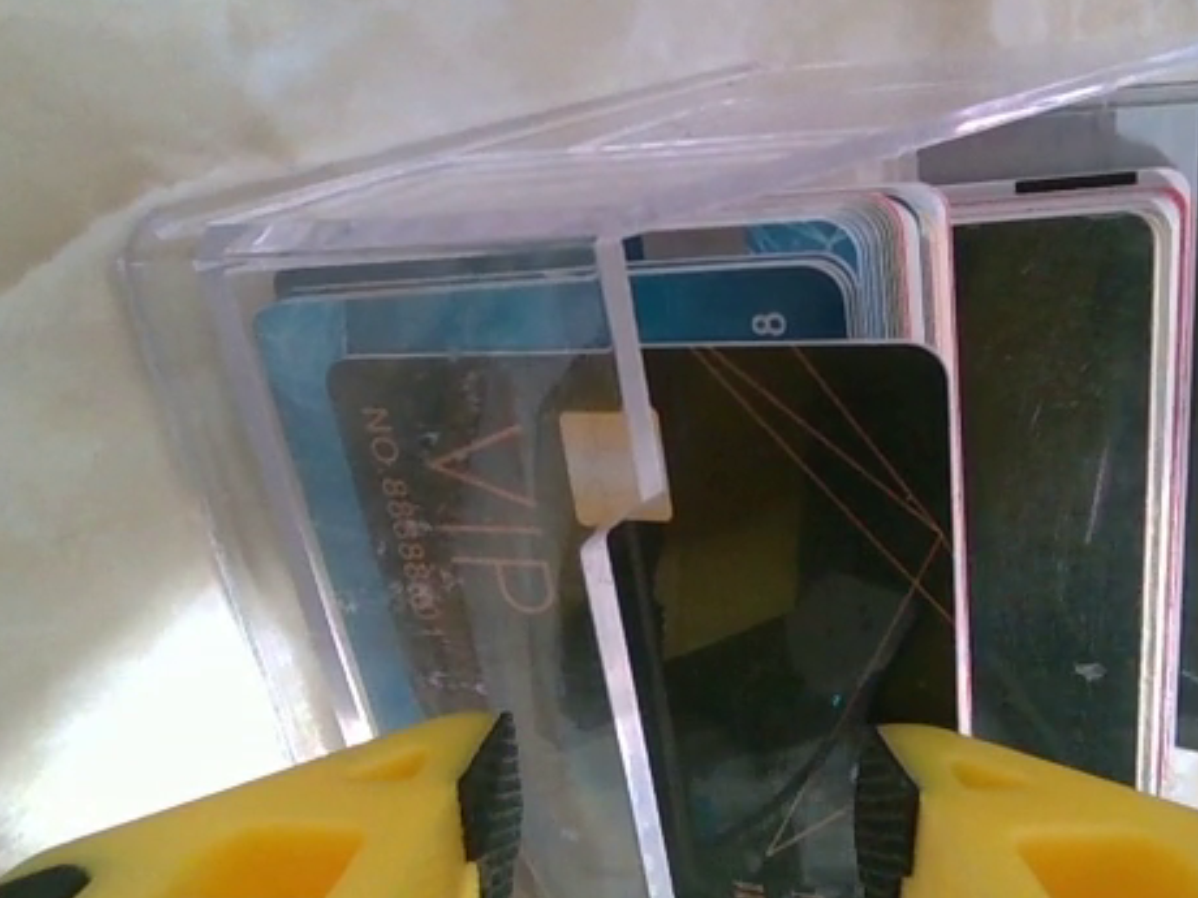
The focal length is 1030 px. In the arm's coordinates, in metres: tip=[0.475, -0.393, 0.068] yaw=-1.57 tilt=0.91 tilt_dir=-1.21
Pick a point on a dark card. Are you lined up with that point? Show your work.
Dark card: pixel (780, 618)
Where the gripper would land if lowered vertically: (677, 761)
Gap right in the picture ≈ 0.003 m
Gap up in the picture ≈ 0.016 m
Picture right, in the arm's axes = (cos(yaw), sin(yaw)) = (cos(-1.57), sin(-1.57)) = (0.001, -1.000)
Picture up, in the arm's axes = (-sin(yaw), cos(yaw)) = (1.000, 0.001)
Move = gap right × picture right + gap up × picture up = 0.003 × (0.001, -1.000) + 0.016 × (1.000, 0.001) = (0.016, -0.003) m
Target = tip + move = (0.475, -0.393) + (0.016, -0.003) = (0.491, -0.396) m
Length of the move = √(0.016² + (-0.003)²) = 0.016 m
Lined up (within 0.02 m)? 0.016 < 0.02, so yes
